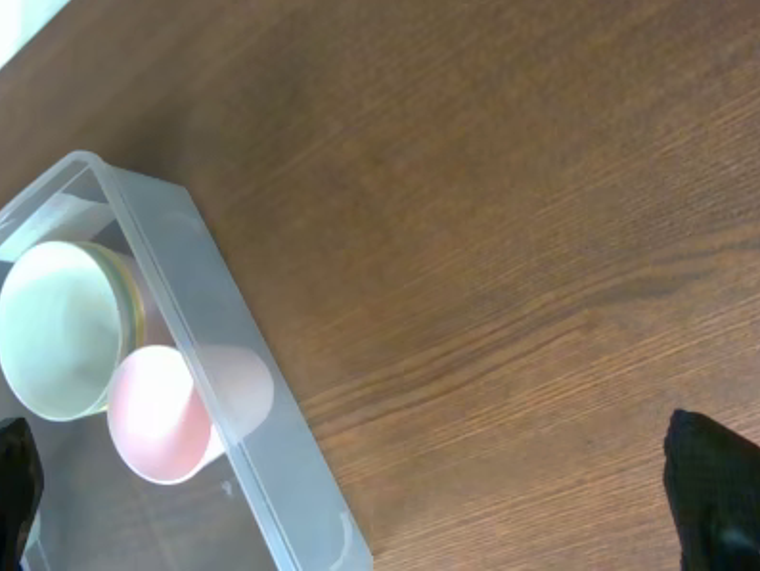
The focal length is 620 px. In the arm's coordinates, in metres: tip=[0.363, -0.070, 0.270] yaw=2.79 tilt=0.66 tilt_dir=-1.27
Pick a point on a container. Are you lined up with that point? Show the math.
Container: at (192, 535)
Going straight down, the gripper lands at: (552, 324)
Offset right in the picture ≈ -0.251 m
Offset up in the picture ≈ -0.161 m
Picture right, in the arm's axes = (cos(yaw), sin(yaw)) = (cos(2.79), sin(2.79)) = (-0.939, 0.344)
Picture up, in the arm's axes = (-sin(yaw), cos(yaw)) = (-0.344, -0.939)
Move = offset right · picture right + offset up · picture up = -0.251 · (-0.939, 0.344) + (-0.161) · (-0.344, -0.939) = (0.291, 0.065) m
New position = tip + move = (0.363, -0.070) + (0.291, 0.065) = (0.654, -0.005) m
Length of the move = √(0.291² + 0.065²) = 0.298 m
Lined up (within 0.02 m)? 0.298 ≥ 0.02, so no
